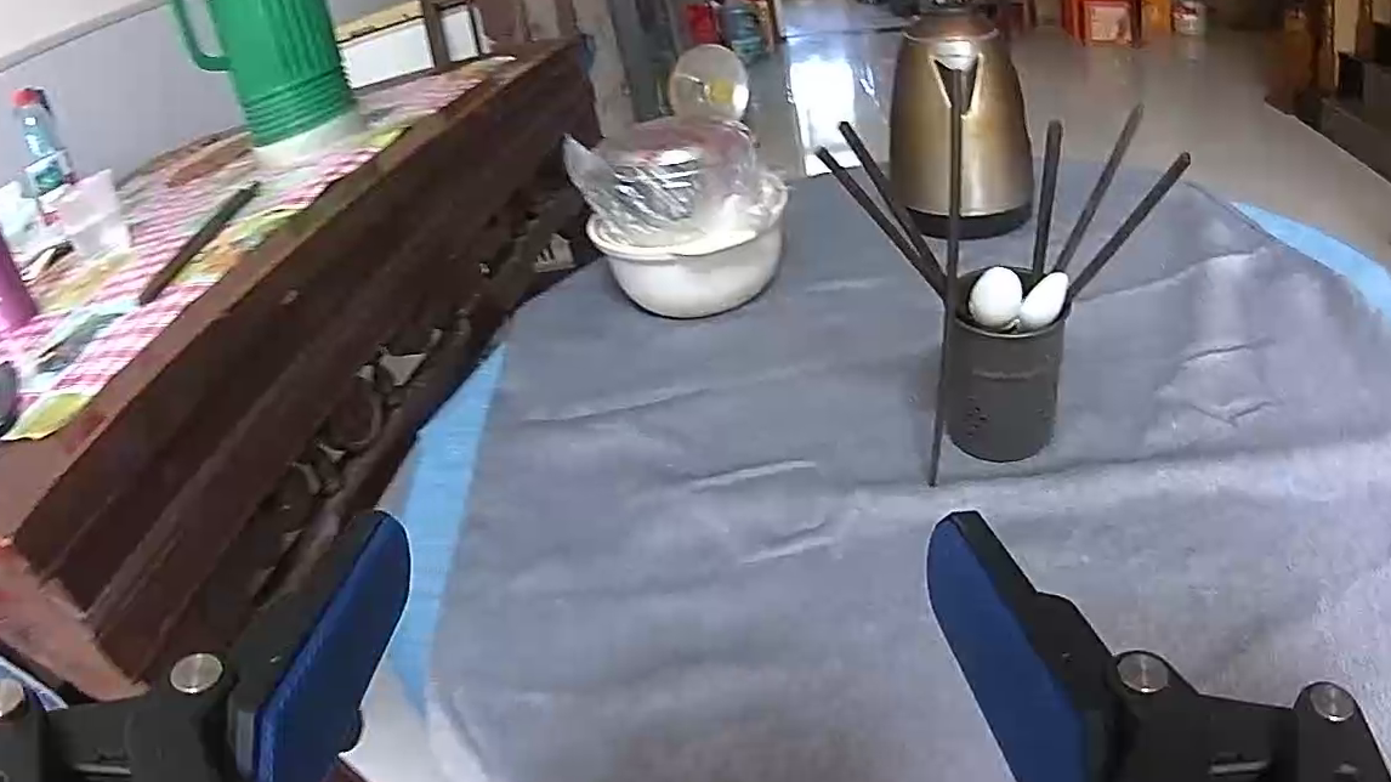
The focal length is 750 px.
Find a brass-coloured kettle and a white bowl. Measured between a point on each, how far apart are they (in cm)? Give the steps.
Brass-coloured kettle: at (998, 168), depth ≈ 64.7 cm
White bowl: at (700, 278), depth ≈ 62.7 cm
Gap across the image ≈ 30.7 cm
Depth gap = 64.7 − 62.7 = 2.0 cm
Total distance = √(gap across the image² + depth gap²) = √(30.7² + 2.0²) = 30.8 cm
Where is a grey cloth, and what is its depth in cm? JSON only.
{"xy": [700, 700], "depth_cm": 34.2}
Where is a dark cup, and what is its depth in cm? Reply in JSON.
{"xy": [1004, 377], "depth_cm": 40.1}
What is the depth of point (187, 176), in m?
0.857
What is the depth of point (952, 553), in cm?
10.7
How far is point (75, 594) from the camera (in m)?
0.268
